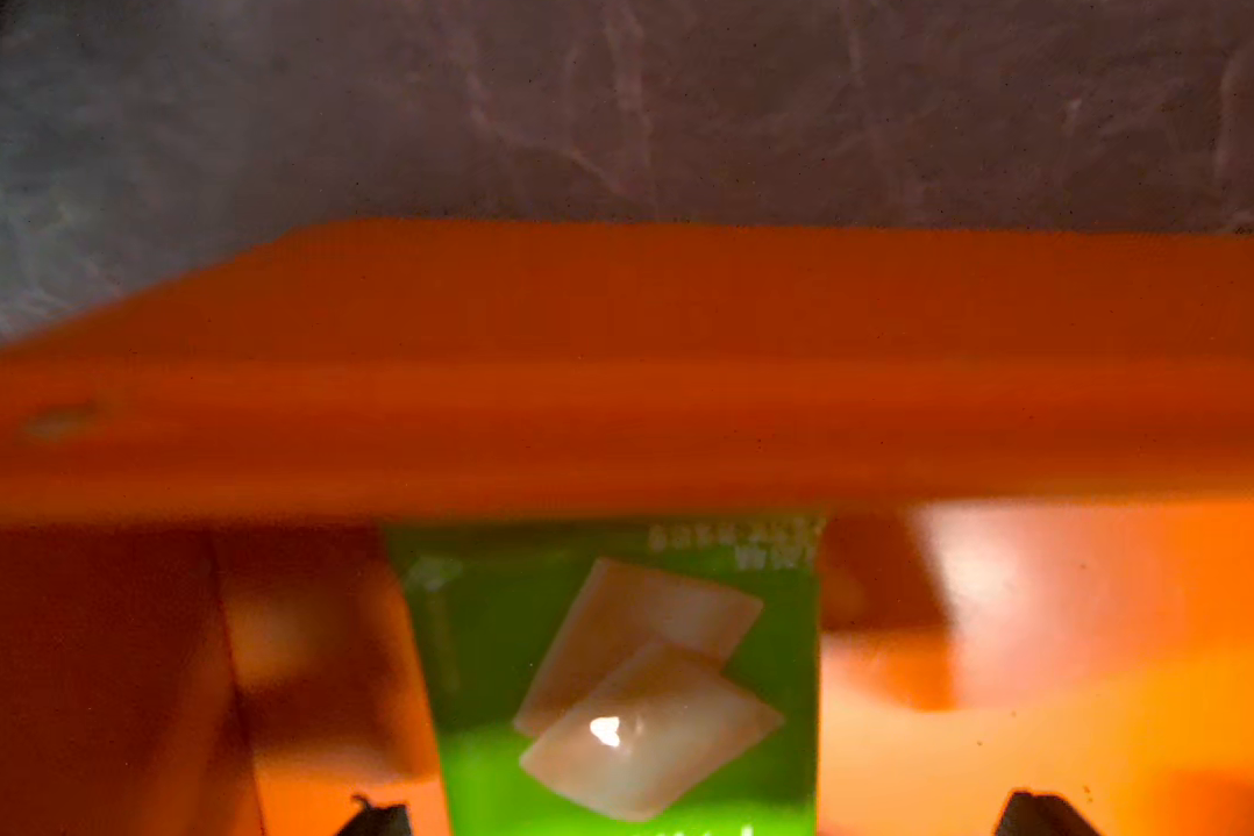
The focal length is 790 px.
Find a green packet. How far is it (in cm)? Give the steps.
Position in the image: (614, 645)
Edge pixels: (440, 764), (816, 751)
Size in the image = √((816 - 440)² + (764 - 751)²) = 376 px
Physical size ≈ 4.2 cm
Depth = focal length · physical size / size in the image = 790 · 4.2 / 376 = 8.8 cm
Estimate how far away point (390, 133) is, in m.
0.084
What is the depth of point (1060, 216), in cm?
9.2
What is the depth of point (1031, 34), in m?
0.085
